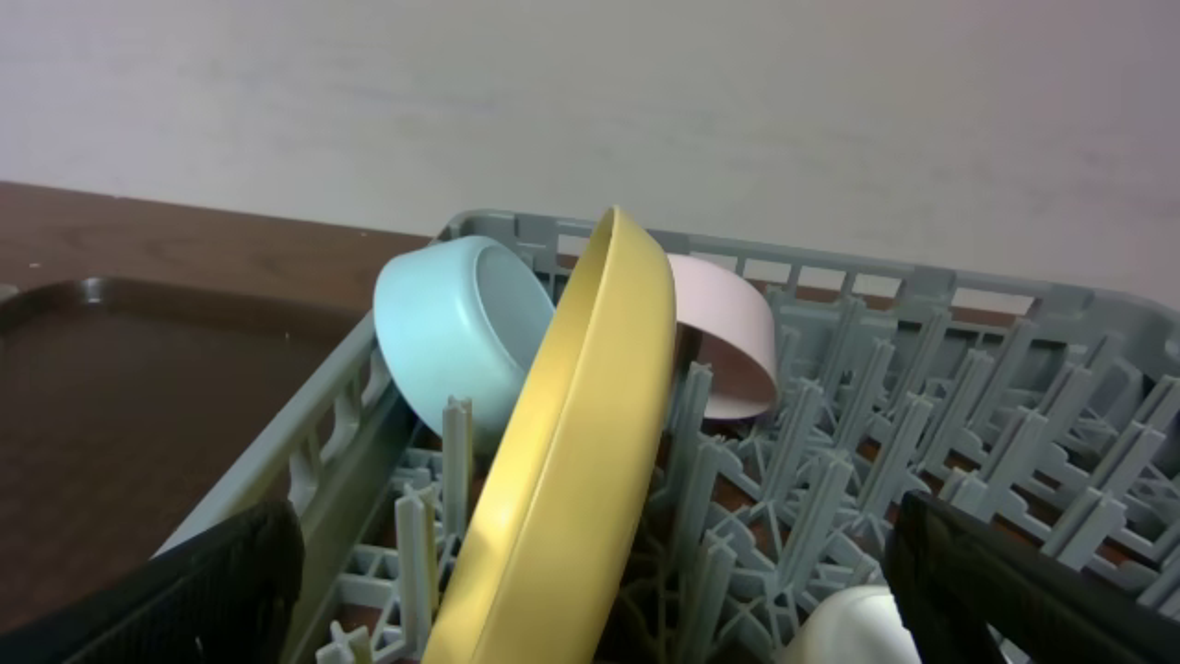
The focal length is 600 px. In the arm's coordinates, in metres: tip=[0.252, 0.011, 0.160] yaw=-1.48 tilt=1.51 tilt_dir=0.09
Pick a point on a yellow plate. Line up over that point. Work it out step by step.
Yellow plate: pixel (546, 545)
Where the gripper would land: (575, 624)
Offset right in the image ~ -0.006 m
Offset up in the image ~ 0.010 m
Image right, in the arm's axes = (cos(yaw), sin(yaw)) = (cos(-1.48), sin(-1.48)) = (0.091, -0.996)
Image up, in the arm's axes = (-sin(yaw), cos(yaw)) = (0.996, 0.091)
Move = offset right * image right + offset up * image up = -0.006 * (0.091, -0.996) + 0.010 * (0.996, 0.091) = (0.009, 0.007) m
Goal = tip + move = (0.252, 0.011) + (0.009, 0.007) = (0.261, 0.018) m
Distance to move = sqrt(0.009**2 + 0.007**2) = 0.011 m
Lined up before moving (within 0.02 m)? 0.011 < 0.02, so yes
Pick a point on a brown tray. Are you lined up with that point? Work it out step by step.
Brown tray: pixel (153, 369)
Where the gripper would land: (575, 624)
Offset right in the image ~ -0.278 m
Offset up in the image ~ 0.263 m
Image right, in the arm's axes = (cos(yaw), sin(yaw)) = (cos(-1.48), sin(-1.48)) = (0.091, -0.996)
Image up, in the arm's axes = (-sin(yaw), cos(yaw)) = (0.996, 0.091)
Move = offset right * image right + offset up * image up = -0.278 * (0.091, -0.996) + 0.263 * (0.996, 0.091) = (0.237, 0.301) m
Goal = tip + move = (0.252, 0.011) + (0.237, 0.301) = (0.489, 0.312) m
Distance to move = sqrt(0.237**2 + 0.301**2) = 0.383 m
Lined up (within 0.02 m)? 0.383 >= 0.02, so no
